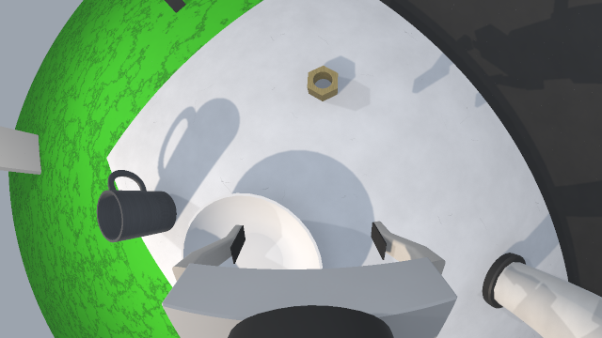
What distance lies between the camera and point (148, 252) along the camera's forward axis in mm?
963

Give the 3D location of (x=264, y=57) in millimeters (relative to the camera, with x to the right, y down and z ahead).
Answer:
(-54, -167, 306)

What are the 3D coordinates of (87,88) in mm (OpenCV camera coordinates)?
(-1792, -673, 1194)

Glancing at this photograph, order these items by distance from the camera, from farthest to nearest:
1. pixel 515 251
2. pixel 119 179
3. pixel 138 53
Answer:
pixel 138 53 → pixel 119 179 → pixel 515 251

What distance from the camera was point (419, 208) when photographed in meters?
0.259

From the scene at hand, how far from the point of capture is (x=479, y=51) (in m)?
0.281

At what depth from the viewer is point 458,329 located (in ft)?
0.749

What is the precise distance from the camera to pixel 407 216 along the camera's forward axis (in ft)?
0.855

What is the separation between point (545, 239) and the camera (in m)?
0.215

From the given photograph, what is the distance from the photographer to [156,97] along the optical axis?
329 millimetres

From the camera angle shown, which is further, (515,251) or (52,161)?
(52,161)

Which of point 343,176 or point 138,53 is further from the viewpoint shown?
point 138,53

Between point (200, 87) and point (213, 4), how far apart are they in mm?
1221

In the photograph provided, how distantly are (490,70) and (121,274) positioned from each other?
1832mm

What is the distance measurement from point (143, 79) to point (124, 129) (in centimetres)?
32.6

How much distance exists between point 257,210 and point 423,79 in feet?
0.954

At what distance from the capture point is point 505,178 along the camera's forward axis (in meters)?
0.242
